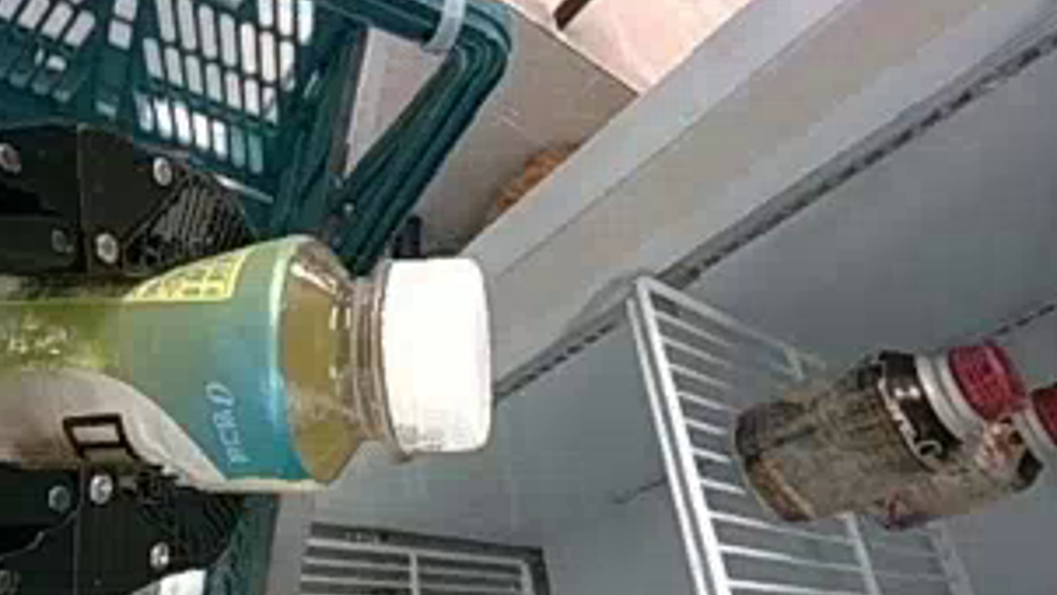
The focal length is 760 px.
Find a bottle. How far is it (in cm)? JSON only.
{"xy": [232, 369], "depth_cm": 13.6}
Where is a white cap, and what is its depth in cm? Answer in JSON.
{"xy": [435, 313], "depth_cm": 14.1}
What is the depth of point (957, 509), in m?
0.461
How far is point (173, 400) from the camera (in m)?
0.140
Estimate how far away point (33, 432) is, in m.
0.147
